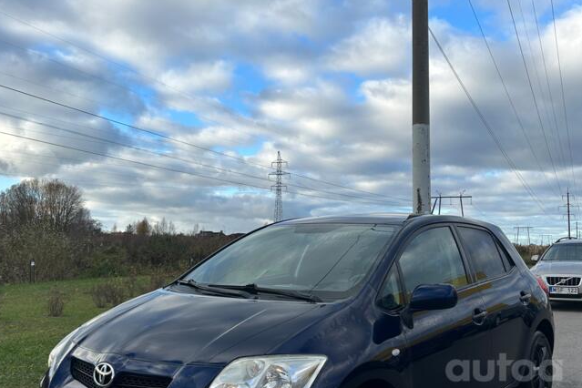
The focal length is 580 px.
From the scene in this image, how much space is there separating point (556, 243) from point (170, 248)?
79.6ft

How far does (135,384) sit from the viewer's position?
2775 mm

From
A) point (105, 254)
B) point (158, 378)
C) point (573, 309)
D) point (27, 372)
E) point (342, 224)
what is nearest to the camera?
point (158, 378)

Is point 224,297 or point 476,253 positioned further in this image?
point 476,253

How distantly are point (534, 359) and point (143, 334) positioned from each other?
3.63 metres

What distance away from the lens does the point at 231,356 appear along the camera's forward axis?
276 cm

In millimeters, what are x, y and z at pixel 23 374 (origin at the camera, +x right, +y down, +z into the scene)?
(-2984, 2015, 6423)

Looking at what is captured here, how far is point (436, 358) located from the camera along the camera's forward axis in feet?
11.8

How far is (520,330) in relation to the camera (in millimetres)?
4850

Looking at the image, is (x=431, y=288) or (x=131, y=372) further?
(x=431, y=288)

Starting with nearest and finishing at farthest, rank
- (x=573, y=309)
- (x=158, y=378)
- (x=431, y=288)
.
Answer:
(x=158, y=378) < (x=431, y=288) < (x=573, y=309)

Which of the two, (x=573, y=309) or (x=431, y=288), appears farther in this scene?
(x=573, y=309)

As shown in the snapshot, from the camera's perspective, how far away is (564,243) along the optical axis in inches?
585

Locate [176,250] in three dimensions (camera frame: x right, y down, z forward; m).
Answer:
(-6.87, 3.35, 34.51)

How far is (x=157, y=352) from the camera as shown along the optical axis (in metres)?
2.89

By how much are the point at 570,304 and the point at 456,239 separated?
38.2 feet

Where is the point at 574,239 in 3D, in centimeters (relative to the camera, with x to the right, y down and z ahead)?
(745, 119, 1523)

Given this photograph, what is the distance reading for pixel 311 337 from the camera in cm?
291

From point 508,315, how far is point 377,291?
5.98ft

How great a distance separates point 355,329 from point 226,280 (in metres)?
1.26

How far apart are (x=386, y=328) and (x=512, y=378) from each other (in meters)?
2.01

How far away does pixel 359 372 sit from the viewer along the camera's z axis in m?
2.93

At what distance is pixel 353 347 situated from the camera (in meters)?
2.99
